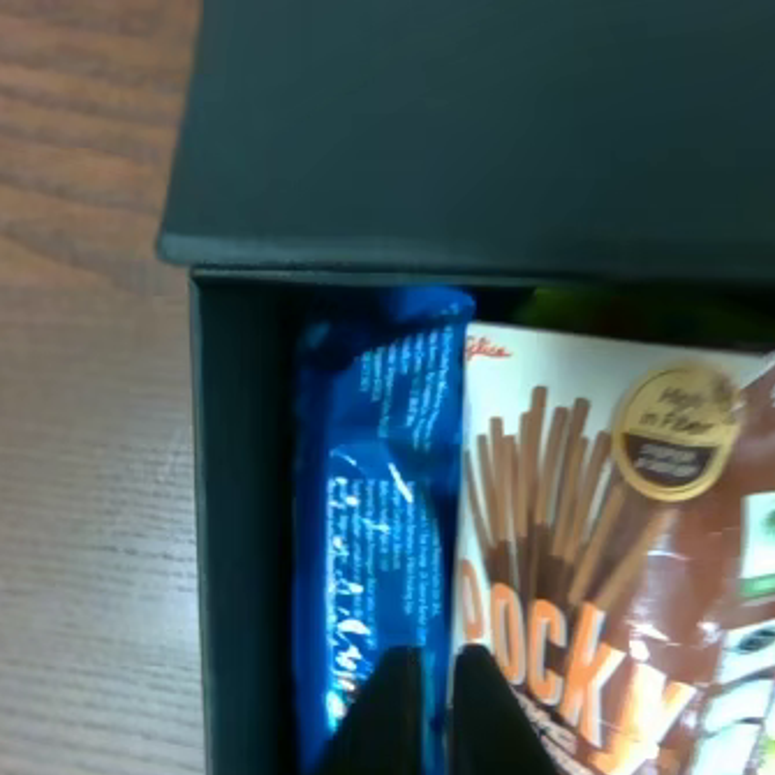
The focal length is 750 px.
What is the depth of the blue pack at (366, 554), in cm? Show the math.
Actual size: about 3.7 cm
Edge pixels: (296, 550), (449, 559)
Apparent size = sqrt((449 - 296)^2 + (559 - 550)^2) = 153 px
Distance = focal length * actual size / apparent size = 750 * 3.7 / 153 = 18.1 cm
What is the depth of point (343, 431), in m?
0.174
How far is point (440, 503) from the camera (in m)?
0.175
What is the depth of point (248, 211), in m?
0.129
